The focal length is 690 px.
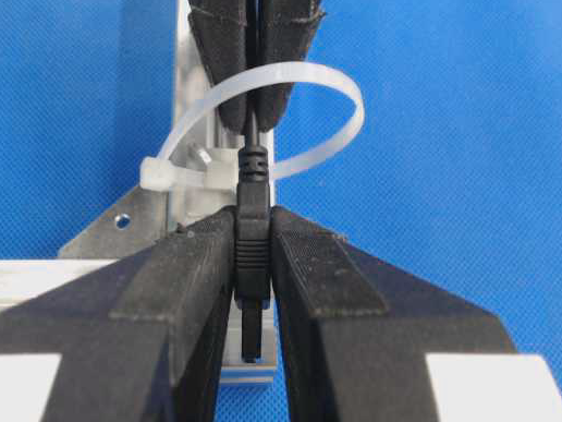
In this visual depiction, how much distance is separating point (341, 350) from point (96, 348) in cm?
2.5

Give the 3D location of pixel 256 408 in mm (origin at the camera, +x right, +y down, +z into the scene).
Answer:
(-7, 56, 198)

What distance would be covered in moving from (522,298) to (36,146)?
6.32 inches

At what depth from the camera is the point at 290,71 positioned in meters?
0.144

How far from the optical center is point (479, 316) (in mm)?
76

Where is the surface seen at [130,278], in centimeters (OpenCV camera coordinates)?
(-2.0, 0.9, 9.3)

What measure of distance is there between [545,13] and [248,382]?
0.173 meters

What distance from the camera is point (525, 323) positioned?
0.214 meters

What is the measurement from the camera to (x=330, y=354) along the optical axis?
0.071 meters

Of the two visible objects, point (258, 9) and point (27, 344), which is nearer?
point (27, 344)

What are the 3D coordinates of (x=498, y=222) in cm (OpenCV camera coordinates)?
(6.9, 0.4, 22.6)

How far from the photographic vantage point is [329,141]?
17.6 cm

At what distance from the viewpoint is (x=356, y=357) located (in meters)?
0.071

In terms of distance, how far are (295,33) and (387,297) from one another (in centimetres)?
8.3

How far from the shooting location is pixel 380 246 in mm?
219

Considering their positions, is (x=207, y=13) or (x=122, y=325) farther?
(x=207, y=13)

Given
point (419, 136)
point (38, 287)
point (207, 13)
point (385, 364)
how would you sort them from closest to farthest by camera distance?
point (385, 364), point (207, 13), point (38, 287), point (419, 136)

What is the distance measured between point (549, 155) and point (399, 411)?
19.4 cm

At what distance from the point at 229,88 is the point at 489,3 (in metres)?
0.149

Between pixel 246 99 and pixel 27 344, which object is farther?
pixel 246 99

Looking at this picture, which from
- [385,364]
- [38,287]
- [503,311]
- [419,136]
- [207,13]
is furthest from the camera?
[419,136]

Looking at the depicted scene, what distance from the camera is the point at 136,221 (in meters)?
0.189

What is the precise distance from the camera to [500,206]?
8.98 inches
